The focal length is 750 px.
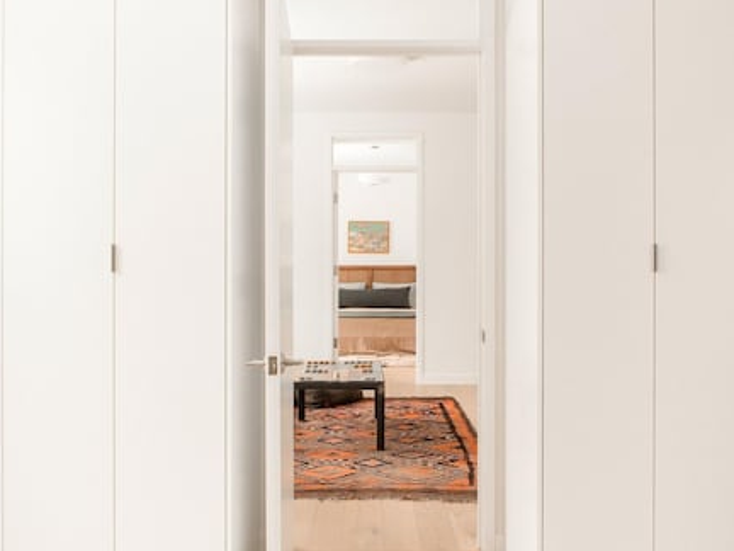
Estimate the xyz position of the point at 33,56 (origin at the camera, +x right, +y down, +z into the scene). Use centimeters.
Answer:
(-108, -70, 241)

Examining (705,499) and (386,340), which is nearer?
(705,499)

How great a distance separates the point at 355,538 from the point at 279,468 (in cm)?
107

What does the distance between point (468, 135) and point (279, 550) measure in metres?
5.22

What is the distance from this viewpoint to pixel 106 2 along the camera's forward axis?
7.88ft

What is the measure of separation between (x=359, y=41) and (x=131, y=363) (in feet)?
5.17

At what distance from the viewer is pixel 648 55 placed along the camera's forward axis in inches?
93.9

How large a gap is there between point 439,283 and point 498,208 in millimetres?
3941

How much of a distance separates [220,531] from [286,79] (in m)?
1.60

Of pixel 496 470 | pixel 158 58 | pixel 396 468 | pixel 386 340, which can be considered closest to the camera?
pixel 158 58

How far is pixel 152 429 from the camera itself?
2.43 m

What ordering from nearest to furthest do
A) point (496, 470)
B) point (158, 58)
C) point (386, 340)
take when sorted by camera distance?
point (158, 58), point (496, 470), point (386, 340)

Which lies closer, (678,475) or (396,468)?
(678,475)

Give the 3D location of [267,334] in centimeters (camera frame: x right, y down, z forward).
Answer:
(-30, 18, 226)

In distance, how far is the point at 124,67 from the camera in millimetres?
2402

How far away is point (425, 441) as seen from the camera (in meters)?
4.71

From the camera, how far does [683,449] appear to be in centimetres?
242

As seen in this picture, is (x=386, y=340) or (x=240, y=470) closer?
(x=240, y=470)

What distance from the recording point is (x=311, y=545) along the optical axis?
3.12m

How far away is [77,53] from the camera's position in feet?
7.89

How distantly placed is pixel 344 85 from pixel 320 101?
2.08 ft

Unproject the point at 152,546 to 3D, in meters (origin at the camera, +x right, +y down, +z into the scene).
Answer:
(-0.70, 0.88, 2.44)

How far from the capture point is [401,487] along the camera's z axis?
381 centimetres
